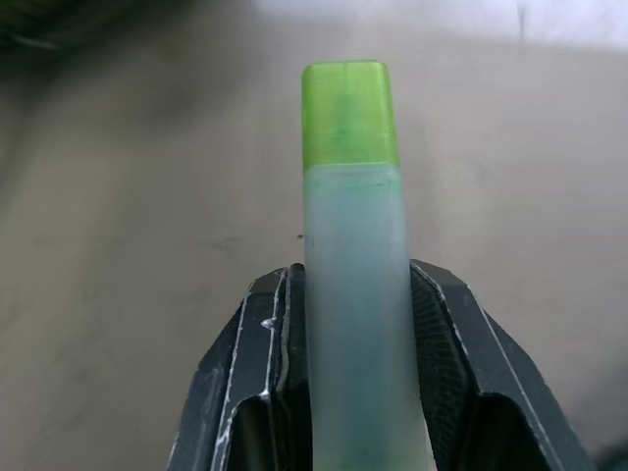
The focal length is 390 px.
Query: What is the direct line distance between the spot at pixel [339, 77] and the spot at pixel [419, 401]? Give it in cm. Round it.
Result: 8
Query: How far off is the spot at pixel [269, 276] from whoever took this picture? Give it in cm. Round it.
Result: 9
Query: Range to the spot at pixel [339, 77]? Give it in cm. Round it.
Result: 10
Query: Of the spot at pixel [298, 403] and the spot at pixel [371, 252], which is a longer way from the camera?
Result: spot at pixel [371, 252]
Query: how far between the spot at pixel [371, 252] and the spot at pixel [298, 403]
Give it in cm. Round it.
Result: 3
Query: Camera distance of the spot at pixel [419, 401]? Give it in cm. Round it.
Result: 8
